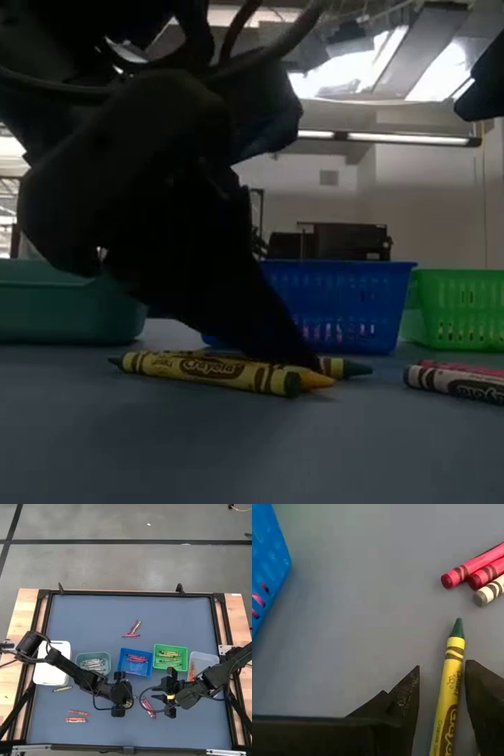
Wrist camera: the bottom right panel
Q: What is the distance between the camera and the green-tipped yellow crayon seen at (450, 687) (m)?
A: 0.10 metres.
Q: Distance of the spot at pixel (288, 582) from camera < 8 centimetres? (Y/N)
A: N.
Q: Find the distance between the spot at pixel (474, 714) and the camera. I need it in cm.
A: 8 centimetres.
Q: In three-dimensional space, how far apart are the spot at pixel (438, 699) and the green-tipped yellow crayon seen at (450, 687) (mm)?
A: 8 millimetres.
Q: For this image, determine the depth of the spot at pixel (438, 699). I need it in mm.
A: 98 millimetres.
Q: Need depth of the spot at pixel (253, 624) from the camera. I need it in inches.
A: 5 inches.
